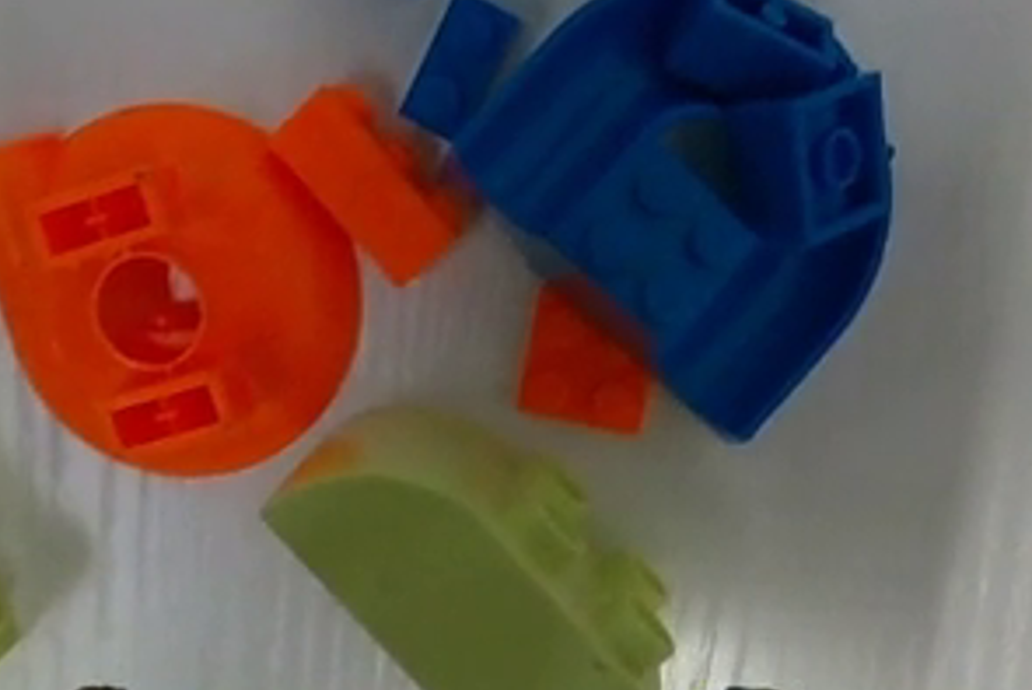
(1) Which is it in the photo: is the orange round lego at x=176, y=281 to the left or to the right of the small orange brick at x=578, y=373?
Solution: left
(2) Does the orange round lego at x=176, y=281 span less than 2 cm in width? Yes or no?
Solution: no
